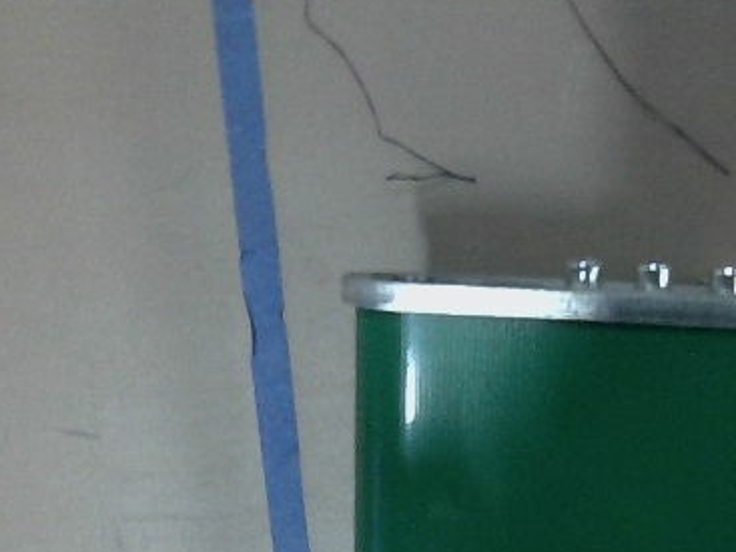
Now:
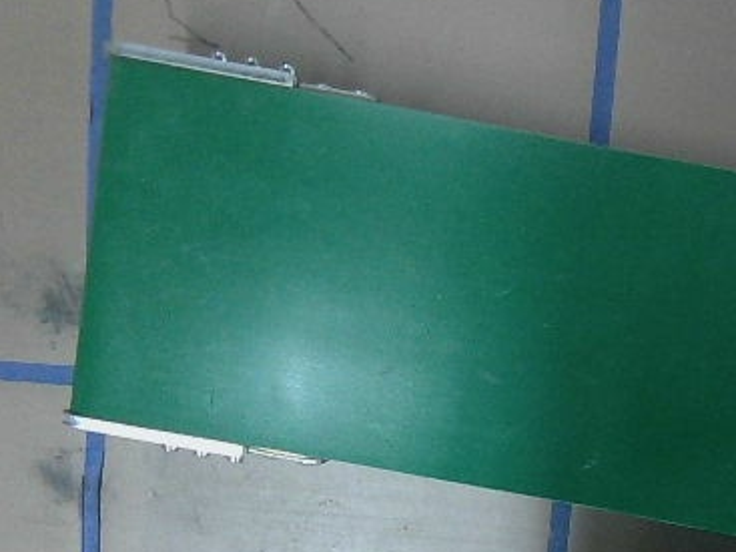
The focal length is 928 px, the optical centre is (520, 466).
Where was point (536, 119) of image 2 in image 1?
out of view
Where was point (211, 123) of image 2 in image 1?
[593, 417]
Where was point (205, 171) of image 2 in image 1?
[586, 511]
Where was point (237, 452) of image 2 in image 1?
out of view
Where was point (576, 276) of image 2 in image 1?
out of view
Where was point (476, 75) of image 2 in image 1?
out of view
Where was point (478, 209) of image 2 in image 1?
out of view
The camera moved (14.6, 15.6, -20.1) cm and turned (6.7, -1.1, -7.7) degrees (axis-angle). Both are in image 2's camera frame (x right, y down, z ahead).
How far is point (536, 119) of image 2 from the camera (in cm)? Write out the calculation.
In image 1: out of view, so can't triangulate
Depth: about 44.7 cm
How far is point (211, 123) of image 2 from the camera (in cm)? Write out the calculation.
In image 1: (593, 417)
Lens distortion: small
With the camera's turn undone = (593, 417) rotated by (-6.7, 1.1, 7.7) degrees = (610, 537)
Parallax in y = 537 - 123 = 414 px
Pixels from centre = 537 - 466 = 71 px
Depth = (focal length * move down - pixels from centre * move ahead) / parallax = (928 * 15.6 - 71 * (-20.1)) / 414 = (14476.8 - (-1427.1)) / 414 = 15903.9 / 414 = 38.4 cm
